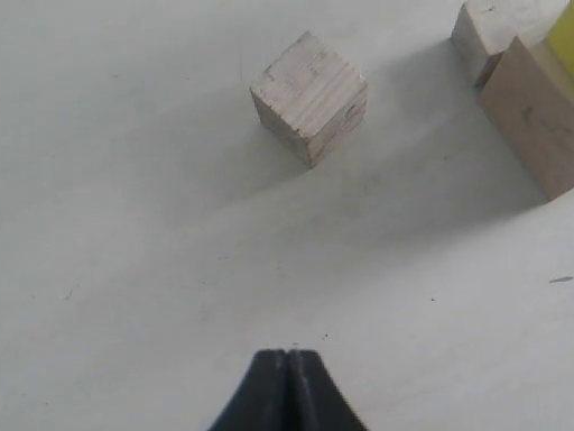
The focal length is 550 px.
Is a gripper opening of 3 centimetres wide enough to fit around the smallest tan cube at <308, 95>?
Answer:
no
To get to the smallest tan cube at <308, 95> in this view, which way must the large pale wood cube at <540, 111> slide, left or right?
Answer:
left
